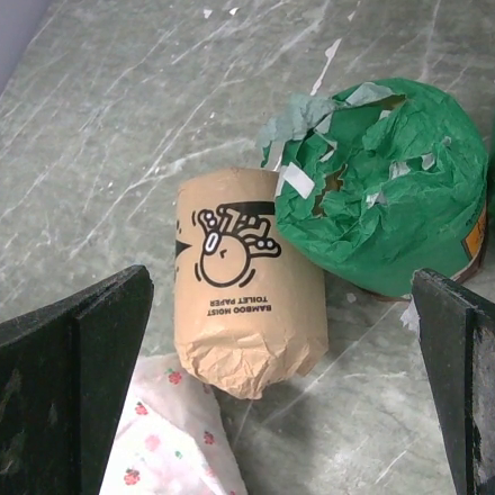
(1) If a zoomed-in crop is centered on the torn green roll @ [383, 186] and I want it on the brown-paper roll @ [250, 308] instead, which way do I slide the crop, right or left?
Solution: Left.
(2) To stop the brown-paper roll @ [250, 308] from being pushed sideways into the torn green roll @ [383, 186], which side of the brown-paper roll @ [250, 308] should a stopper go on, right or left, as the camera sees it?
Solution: Right.
